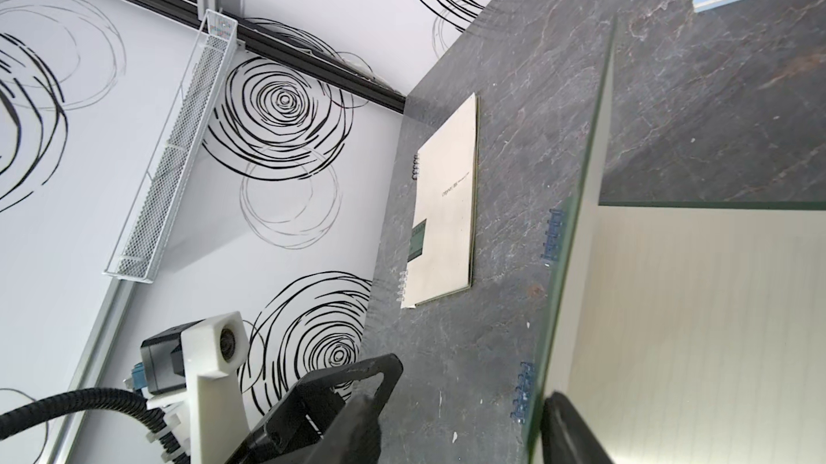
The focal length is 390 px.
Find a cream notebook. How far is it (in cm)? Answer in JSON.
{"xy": [441, 248], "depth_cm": 52.6}
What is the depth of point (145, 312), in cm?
63.9
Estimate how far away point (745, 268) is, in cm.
20.9
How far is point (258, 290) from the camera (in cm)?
72.7
